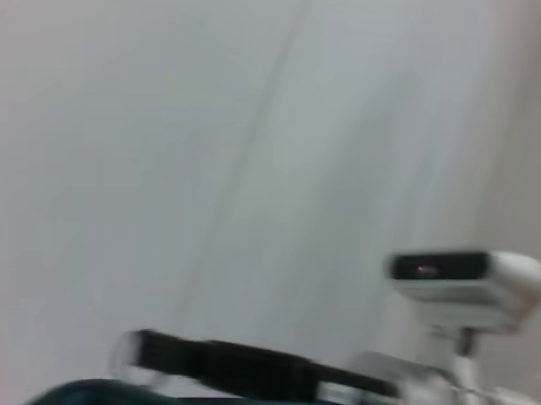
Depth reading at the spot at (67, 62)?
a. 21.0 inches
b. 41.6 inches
a
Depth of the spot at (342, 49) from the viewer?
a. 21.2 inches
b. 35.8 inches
b
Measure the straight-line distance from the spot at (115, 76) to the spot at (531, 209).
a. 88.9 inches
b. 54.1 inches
b
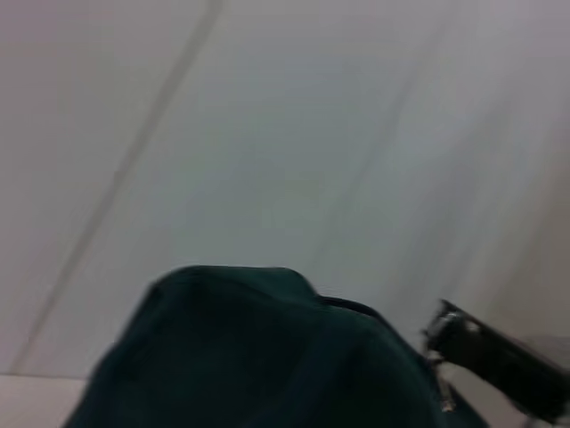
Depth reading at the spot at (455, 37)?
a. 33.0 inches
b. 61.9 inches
a
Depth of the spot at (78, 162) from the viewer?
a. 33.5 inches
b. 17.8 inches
b
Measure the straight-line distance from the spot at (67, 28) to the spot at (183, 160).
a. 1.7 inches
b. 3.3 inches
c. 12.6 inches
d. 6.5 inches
d
